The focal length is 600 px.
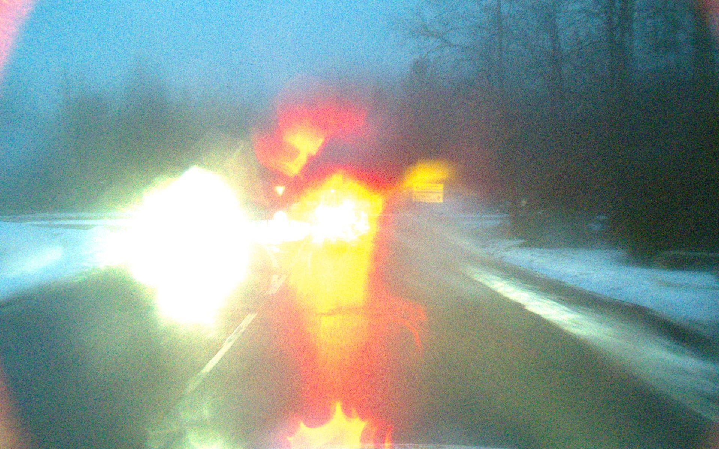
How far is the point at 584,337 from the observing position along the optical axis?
7.72 m

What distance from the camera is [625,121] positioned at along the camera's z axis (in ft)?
67.3

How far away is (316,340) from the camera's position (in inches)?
288

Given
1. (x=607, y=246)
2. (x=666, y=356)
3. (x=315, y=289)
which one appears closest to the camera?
(x=666, y=356)

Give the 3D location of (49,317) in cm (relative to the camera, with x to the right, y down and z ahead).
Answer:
(-479, 140, 918)

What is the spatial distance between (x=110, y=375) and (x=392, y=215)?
126ft

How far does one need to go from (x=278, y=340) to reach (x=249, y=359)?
3.47 ft

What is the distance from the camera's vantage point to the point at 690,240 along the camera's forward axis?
1852cm

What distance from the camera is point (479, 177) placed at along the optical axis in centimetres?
4330

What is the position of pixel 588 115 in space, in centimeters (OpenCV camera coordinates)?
(790, -358, 2141)

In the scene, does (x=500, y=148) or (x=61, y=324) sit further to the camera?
(x=500, y=148)

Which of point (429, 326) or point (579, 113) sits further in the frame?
point (579, 113)

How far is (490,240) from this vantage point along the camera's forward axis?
107 feet

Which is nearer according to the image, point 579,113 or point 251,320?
point 251,320

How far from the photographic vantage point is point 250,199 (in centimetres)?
3036

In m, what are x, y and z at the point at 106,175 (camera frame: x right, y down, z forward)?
(-9.29, -1.56, 21.75)

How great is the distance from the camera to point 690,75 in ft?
69.1

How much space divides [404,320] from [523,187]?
2388cm

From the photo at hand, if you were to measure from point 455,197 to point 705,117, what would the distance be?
33764mm

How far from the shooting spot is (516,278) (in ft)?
43.0

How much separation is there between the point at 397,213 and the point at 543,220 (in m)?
19.0

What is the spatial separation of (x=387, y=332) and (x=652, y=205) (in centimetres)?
1357

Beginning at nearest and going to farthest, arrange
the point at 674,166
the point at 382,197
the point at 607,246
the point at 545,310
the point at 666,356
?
the point at 666,356, the point at 545,310, the point at 674,166, the point at 607,246, the point at 382,197
